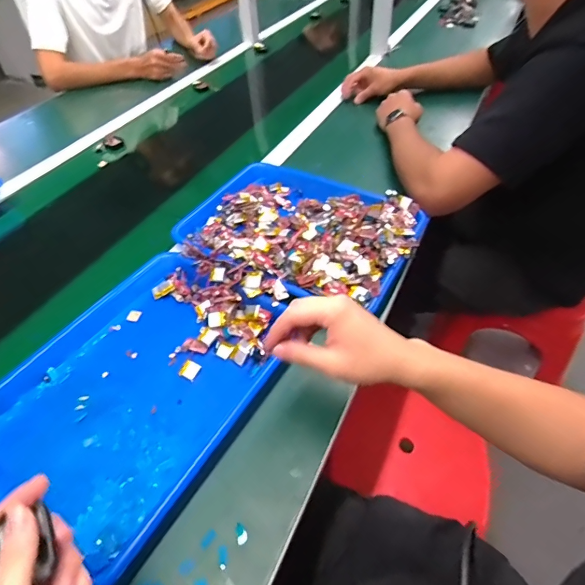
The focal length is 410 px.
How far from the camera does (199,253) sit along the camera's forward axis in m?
0.576

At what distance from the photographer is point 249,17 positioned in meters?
1.175

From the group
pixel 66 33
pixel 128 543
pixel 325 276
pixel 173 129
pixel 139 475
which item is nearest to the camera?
pixel 128 543

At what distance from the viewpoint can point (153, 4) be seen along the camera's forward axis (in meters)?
1.200

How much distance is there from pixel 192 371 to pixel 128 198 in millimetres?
1361

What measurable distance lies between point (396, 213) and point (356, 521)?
0.410m

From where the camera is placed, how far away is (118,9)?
1.128 metres

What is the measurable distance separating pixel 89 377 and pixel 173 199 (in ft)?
3.628

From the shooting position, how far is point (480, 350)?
1254 mm

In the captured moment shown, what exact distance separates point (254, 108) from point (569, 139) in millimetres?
995

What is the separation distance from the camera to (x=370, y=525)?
1.655ft

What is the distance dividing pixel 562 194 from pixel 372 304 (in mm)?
588

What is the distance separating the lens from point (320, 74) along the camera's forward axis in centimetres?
179.0

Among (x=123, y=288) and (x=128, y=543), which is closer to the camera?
(x=128, y=543)

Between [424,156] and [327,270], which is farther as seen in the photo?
[424,156]

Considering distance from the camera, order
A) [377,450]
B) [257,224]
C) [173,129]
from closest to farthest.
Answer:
1. [257,224]
2. [377,450]
3. [173,129]

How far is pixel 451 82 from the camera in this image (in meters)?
0.957

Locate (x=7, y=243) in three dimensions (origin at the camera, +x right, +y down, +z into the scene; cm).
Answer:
(-85.3, -14.8, 119.4)

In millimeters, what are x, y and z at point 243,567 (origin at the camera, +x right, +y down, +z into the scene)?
(-43, 231, 373)

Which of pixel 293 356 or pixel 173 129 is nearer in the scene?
pixel 293 356

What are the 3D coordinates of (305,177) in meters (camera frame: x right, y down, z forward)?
(0.021, -0.202, 0.709)

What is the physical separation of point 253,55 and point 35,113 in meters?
0.654

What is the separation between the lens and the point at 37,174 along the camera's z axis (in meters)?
0.769
